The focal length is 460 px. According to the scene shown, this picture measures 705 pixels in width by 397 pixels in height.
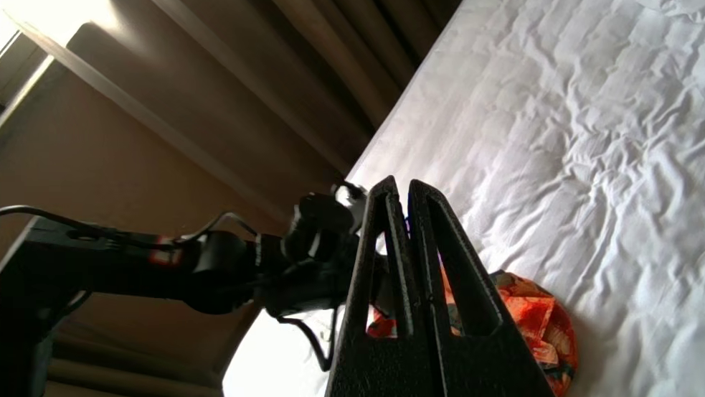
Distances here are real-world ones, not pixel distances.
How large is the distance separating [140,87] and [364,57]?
77.4cm

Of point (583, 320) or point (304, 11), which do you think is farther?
point (304, 11)

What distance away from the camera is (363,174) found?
1052mm

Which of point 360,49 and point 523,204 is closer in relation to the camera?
point 523,204

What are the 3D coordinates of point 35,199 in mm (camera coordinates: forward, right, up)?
(1308, -881, -5)

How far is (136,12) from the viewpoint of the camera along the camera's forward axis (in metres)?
1.445

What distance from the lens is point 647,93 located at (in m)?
0.755

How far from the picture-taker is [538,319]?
61.9 cm

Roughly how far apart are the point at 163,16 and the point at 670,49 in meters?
1.391

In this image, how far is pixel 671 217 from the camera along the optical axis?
2.084ft

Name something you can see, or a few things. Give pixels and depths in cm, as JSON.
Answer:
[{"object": "shirt", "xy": [541, 324], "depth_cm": 61.4}]

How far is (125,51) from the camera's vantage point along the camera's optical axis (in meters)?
1.444

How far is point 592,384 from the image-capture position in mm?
590

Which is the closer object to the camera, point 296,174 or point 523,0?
point 523,0

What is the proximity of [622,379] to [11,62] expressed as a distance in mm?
1519

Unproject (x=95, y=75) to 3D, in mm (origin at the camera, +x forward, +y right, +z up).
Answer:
(1226, -667, 318)

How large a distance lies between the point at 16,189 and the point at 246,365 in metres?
0.836

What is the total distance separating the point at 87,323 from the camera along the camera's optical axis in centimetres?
143.5
